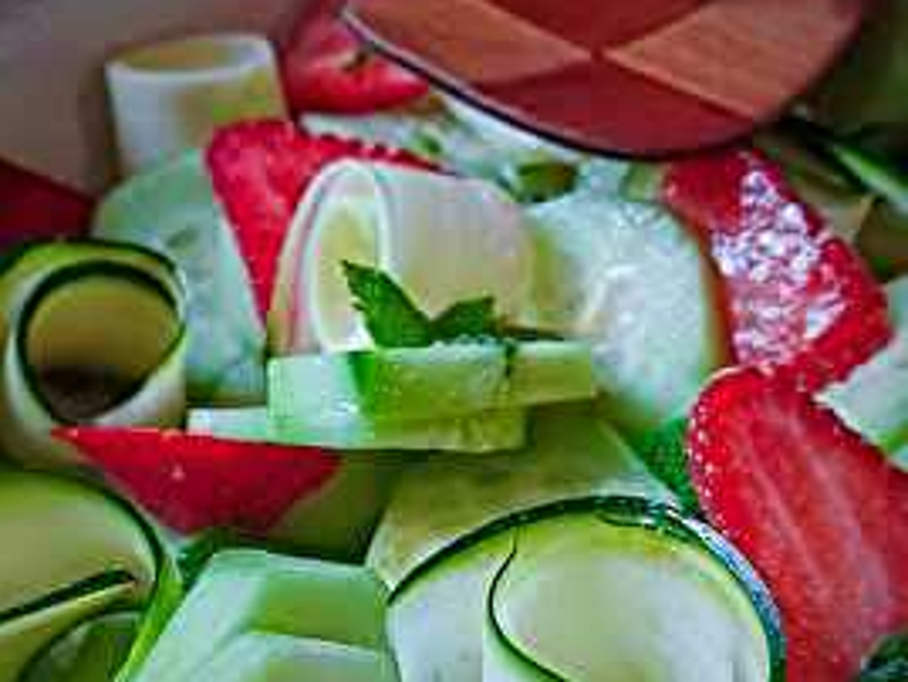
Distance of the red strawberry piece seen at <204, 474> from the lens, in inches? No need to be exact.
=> ~15 inches
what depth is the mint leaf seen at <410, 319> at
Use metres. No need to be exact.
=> ~0.40 metres
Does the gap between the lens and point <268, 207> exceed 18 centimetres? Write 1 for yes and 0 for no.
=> 1
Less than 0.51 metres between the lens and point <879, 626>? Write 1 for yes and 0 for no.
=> 1
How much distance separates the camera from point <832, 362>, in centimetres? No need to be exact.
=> ~40 centimetres
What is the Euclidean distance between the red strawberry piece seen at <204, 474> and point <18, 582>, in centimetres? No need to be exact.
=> ~3 centimetres
